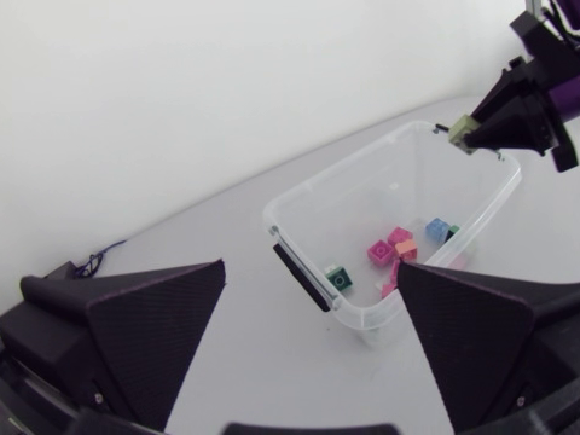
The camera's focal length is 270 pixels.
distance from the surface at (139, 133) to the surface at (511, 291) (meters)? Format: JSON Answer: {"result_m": 0.692}
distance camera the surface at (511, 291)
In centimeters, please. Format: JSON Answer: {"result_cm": 4.9}
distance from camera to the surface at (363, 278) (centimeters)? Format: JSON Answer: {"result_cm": 41.0}
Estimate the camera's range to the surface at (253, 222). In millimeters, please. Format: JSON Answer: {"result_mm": 590}
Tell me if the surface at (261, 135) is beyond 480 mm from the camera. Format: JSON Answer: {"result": true}
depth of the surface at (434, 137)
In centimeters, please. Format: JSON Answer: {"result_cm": 35.4}
